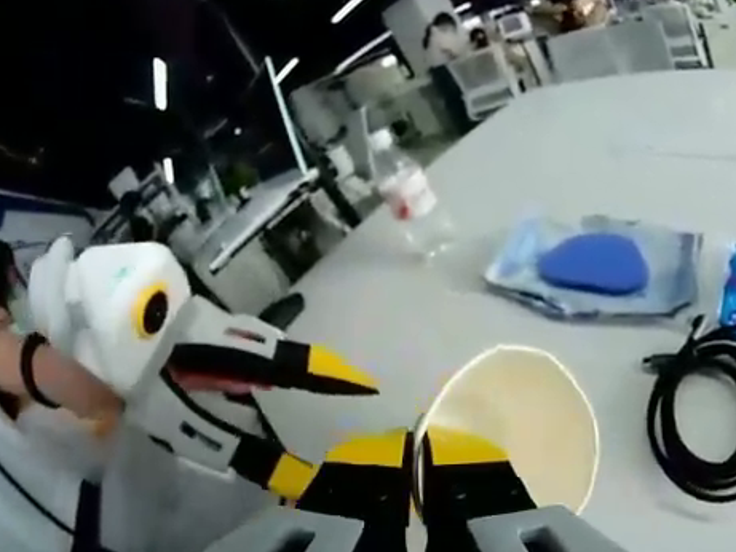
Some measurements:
Input: How far into the scene is point (498, 340), counting from the camera?
Output: Approx. 27 cm
Input: Along the viewing direction, how far away is point (567, 445)?
Output: Approx. 10 cm
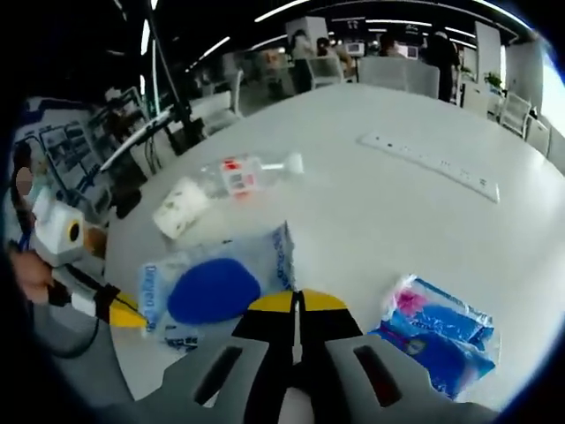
Input: How far into the scene is point (277, 216), counting from the camera?
Output: Approx. 23 cm
Input: Along the viewing direction, how far away is point (271, 58)?
Output: Approx. 326 cm
